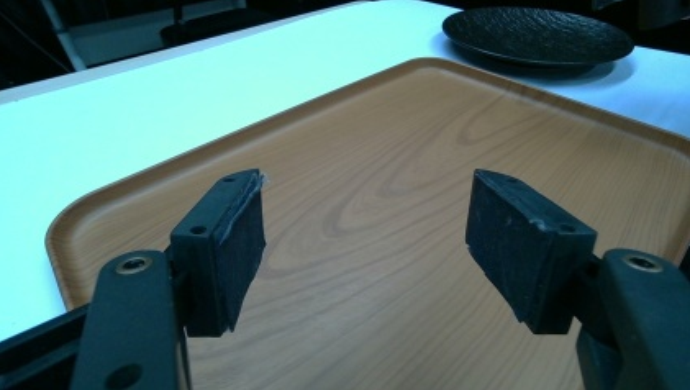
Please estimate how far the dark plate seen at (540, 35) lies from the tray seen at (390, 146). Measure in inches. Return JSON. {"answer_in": 12.5}
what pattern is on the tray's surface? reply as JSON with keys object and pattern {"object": "tray", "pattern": "wood grain"}
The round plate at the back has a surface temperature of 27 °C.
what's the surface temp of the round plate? The round plate's surface temperature is 27 °C.
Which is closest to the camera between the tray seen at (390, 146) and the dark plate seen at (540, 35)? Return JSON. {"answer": "tray"}
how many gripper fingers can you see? Two gripper fingers are visible.
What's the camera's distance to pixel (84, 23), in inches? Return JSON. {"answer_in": 59.0}
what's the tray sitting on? It's sitting on a pale, plain tabletop.
